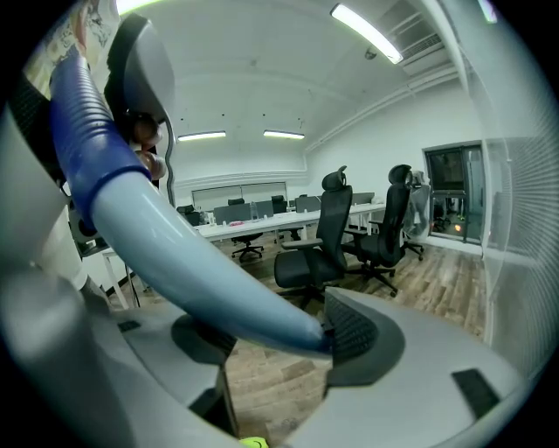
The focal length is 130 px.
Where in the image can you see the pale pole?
(201, 270)

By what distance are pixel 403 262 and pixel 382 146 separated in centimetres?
248.5

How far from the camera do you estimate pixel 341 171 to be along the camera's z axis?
2.845ft

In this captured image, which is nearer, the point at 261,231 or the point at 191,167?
the point at 261,231

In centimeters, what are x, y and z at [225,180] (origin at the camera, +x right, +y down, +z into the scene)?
(-198.9, -156.7, 429.3)

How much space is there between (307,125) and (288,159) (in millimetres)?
1456

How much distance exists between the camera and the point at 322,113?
9.874ft

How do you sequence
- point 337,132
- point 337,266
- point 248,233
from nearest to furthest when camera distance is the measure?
point 337,266 < point 248,233 < point 337,132

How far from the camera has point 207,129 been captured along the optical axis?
3.117m

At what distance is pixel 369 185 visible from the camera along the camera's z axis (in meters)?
2.859

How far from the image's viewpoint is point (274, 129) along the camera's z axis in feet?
12.332

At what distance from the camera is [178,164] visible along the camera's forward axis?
360.8 centimetres

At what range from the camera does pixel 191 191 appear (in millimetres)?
4073

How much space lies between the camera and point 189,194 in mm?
4052

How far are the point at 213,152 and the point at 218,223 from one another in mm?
3621

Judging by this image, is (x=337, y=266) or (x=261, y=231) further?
(x=261, y=231)

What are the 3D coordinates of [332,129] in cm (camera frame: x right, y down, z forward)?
(148.4, -287.5, 329.9)

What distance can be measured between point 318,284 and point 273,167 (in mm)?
4657
